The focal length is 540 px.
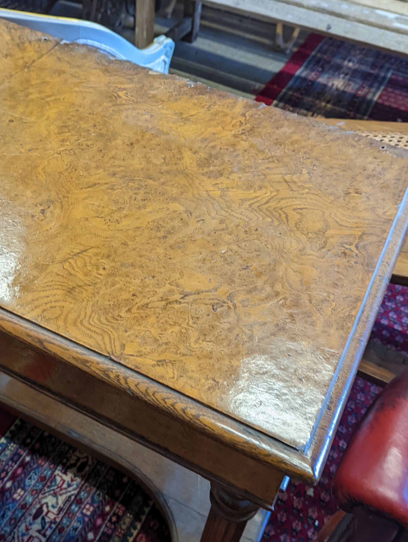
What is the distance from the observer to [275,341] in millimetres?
682

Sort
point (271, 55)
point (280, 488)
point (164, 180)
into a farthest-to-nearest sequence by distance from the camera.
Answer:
1. point (271, 55)
2. point (164, 180)
3. point (280, 488)

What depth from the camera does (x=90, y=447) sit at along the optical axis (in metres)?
1.29

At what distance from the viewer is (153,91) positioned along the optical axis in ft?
3.48

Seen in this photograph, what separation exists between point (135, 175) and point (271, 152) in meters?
0.25

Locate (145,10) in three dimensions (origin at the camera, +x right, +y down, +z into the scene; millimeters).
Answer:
(-255, -1128, 2347)

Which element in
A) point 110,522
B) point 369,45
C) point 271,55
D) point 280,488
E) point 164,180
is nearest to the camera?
point 280,488

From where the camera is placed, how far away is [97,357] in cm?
64

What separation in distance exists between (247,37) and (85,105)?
7.70 feet

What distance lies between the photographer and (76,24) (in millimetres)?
1274

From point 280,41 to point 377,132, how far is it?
1553mm

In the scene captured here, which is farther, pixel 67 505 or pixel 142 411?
pixel 67 505

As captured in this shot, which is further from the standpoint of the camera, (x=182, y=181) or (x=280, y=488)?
(x=182, y=181)

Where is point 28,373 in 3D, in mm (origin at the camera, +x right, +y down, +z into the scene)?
(-256, 150, 771)

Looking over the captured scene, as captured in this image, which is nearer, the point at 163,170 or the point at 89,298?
the point at 89,298

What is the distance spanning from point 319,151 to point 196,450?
1.86ft

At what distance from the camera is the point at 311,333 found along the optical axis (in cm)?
69

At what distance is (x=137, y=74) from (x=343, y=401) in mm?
776

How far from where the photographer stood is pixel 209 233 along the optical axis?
80 centimetres

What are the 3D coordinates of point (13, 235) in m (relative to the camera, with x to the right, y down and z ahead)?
(-0.27, -0.05, 0.76)

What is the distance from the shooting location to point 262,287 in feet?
2.43

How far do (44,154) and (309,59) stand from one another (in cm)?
238

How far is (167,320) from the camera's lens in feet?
2.25
